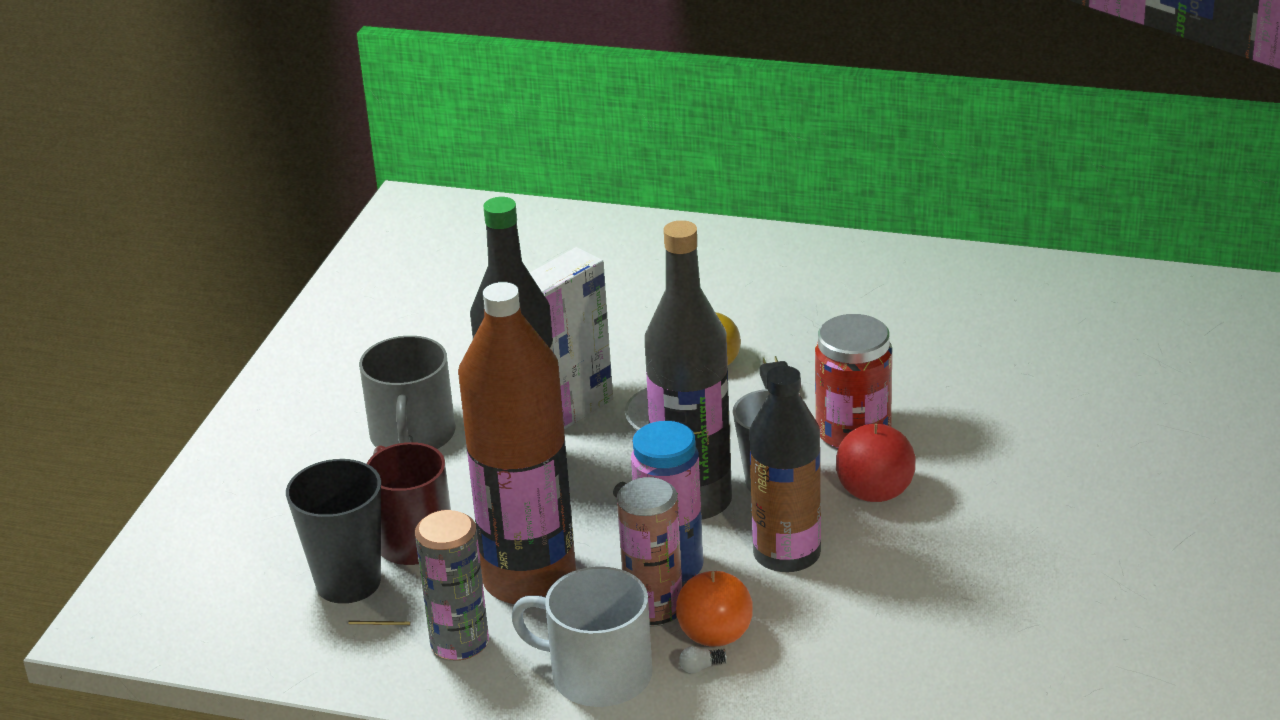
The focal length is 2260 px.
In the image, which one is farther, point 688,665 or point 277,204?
point 277,204

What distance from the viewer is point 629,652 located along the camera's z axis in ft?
6.299

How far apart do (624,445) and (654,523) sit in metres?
0.306

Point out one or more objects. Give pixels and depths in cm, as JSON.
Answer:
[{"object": "jar", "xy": [852, 376], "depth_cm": 217.2}]

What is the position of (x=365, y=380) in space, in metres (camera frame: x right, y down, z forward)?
(-0.271, 0.020, 2.230)

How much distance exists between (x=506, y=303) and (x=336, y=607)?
1.175ft

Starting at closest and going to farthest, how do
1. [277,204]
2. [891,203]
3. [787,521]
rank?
[787,521]
[891,203]
[277,204]

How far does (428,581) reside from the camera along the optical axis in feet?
6.410

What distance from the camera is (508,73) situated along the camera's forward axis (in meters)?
2.594

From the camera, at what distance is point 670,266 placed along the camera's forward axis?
2.022 metres

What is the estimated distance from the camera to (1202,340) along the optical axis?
2.357m

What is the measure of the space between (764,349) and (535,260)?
0.320 meters

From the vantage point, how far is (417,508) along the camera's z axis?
2.081 m

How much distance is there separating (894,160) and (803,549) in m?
0.612

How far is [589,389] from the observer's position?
2287 mm

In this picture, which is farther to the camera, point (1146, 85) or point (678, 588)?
point (1146, 85)

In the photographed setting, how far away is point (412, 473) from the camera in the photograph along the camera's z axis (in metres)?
2.145

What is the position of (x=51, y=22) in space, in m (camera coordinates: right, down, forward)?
(-1.259, -0.722, 4.825)
